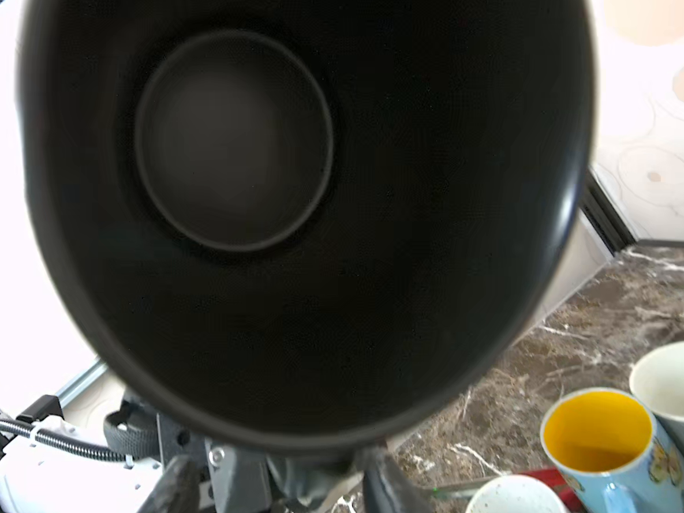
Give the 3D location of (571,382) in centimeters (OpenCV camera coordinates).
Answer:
(30.0, 15.8, 57.5)

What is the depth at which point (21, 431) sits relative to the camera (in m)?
0.28

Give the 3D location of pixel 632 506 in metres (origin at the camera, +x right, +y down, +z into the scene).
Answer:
(0.204, 0.168, 0.315)

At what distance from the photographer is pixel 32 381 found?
0.59 metres

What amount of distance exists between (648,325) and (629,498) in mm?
328

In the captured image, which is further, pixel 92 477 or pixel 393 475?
pixel 92 477

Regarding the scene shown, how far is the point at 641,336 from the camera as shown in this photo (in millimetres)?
569

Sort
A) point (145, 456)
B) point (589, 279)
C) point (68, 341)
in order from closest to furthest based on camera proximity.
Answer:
point (145, 456) → point (68, 341) → point (589, 279)

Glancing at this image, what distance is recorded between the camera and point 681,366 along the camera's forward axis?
0.39m

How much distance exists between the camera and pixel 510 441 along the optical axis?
557 mm

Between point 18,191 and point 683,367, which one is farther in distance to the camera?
point 18,191

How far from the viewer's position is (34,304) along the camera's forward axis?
0.58 meters

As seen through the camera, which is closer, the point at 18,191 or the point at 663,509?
the point at 663,509

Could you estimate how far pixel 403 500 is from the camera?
78 millimetres

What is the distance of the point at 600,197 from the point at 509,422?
0.41 m

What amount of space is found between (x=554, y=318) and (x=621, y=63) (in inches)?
14.05

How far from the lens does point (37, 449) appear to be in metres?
0.27

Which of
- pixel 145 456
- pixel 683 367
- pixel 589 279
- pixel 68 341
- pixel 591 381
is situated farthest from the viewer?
pixel 589 279

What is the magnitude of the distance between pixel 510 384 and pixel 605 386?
12.5 cm

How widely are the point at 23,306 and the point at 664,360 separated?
2.756 feet

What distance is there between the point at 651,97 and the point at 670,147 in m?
0.07

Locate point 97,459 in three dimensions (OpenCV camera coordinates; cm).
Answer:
(-17.8, 13.9, 25.9)

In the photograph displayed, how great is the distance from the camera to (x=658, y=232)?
718mm
